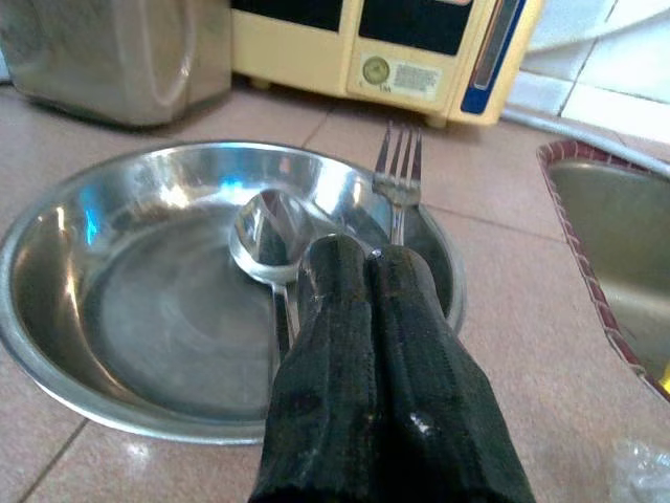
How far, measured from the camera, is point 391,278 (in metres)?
0.086

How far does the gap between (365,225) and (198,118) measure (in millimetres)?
164

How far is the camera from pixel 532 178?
0.323 m

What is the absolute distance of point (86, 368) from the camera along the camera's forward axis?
0.139 meters

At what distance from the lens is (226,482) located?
119 millimetres

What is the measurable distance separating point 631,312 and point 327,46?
413 mm

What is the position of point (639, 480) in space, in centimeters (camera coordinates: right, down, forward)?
(10.1, 7.7, 14.1)

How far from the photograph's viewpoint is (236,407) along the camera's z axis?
0.451ft

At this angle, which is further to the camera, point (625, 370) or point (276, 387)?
point (625, 370)

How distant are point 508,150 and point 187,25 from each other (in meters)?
0.263

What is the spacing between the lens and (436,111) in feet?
1.056

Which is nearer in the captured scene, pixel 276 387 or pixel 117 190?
pixel 276 387

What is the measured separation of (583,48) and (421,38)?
233mm

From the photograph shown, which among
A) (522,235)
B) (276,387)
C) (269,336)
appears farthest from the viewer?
(522,235)

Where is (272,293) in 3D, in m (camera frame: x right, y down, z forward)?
(-0.028, 0.019, 0.178)

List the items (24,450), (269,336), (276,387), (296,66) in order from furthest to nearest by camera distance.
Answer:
(296,66)
(269,336)
(24,450)
(276,387)

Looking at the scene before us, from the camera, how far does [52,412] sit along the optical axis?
12.7 cm

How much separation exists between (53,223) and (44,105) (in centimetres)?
17.9

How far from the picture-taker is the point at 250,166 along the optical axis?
0.212 m

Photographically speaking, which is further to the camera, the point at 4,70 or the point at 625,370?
the point at 4,70

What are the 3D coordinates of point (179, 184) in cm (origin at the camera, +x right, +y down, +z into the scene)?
(-7.6, -3.1, 20.0)

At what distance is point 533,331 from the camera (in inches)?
7.54

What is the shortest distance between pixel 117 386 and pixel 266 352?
5.0 cm
